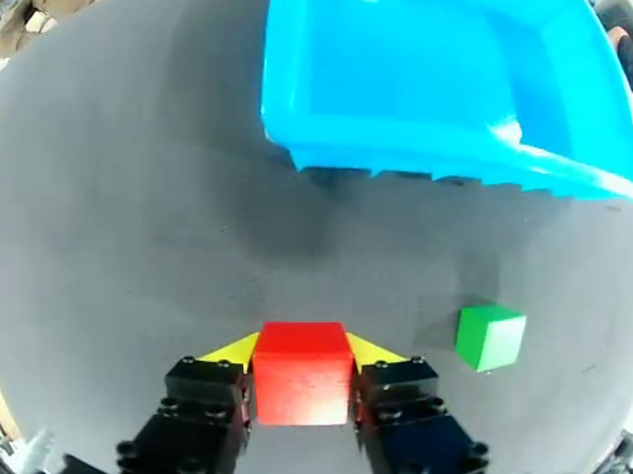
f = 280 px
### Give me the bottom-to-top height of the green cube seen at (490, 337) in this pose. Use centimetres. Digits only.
2.9

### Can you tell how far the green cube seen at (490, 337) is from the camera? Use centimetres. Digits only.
10.8

